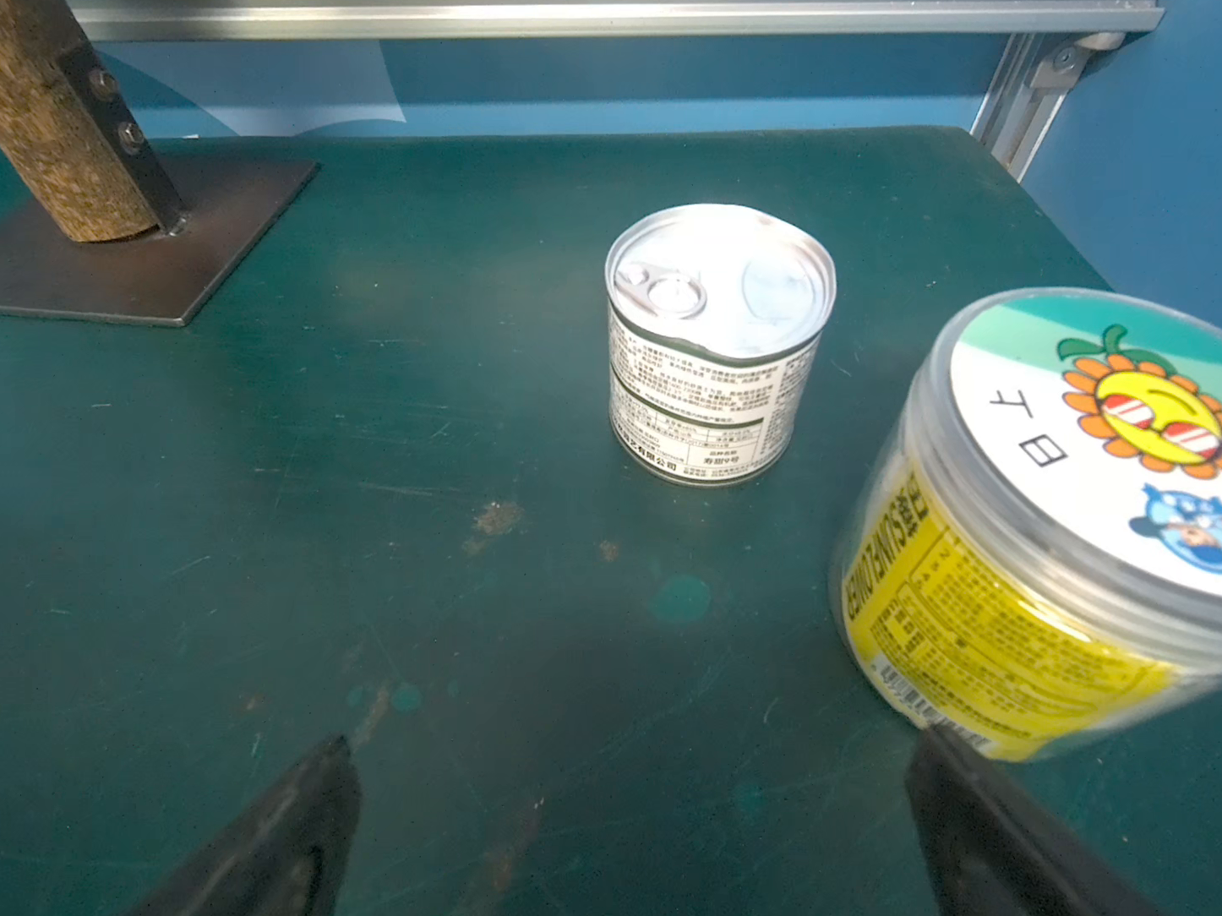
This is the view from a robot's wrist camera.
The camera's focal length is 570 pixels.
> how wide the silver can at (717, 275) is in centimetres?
Approx. 6.7 centimeters
